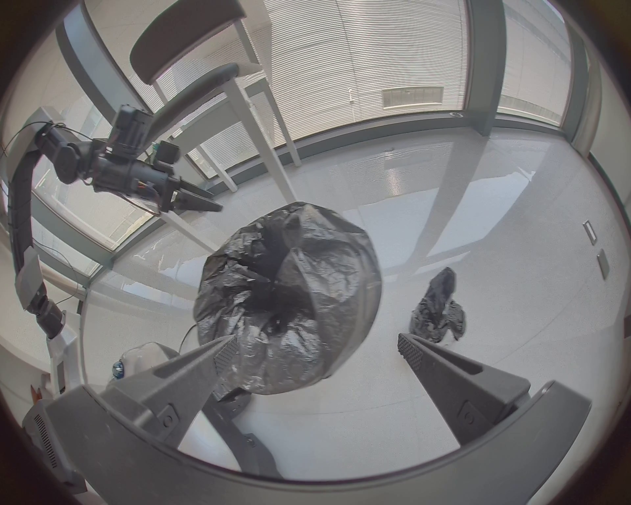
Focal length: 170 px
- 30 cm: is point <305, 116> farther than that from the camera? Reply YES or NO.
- YES
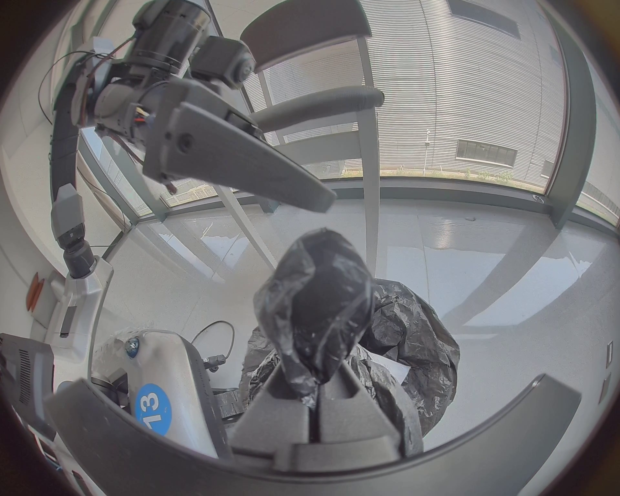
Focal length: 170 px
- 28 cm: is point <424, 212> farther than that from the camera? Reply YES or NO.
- YES
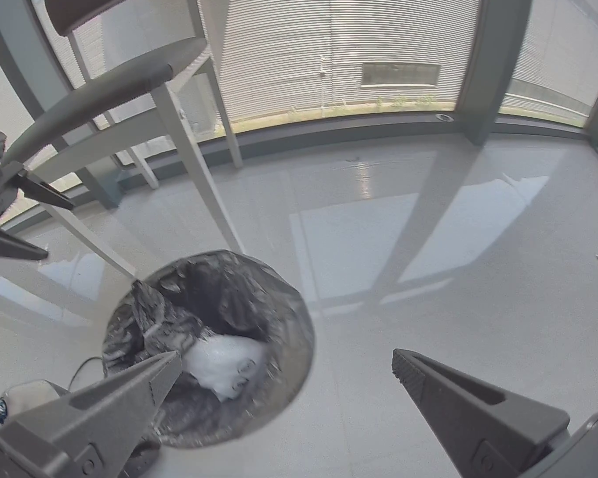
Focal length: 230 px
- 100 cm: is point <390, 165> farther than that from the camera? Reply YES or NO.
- NO
